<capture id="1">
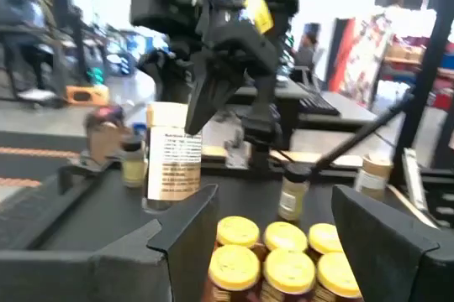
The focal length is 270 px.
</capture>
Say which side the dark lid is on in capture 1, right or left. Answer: Right.
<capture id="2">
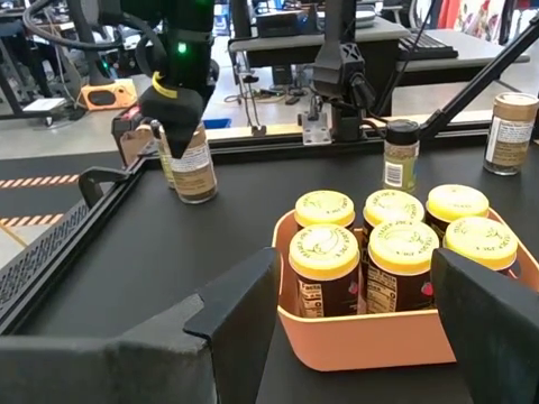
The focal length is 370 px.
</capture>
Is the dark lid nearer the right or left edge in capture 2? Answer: Right.
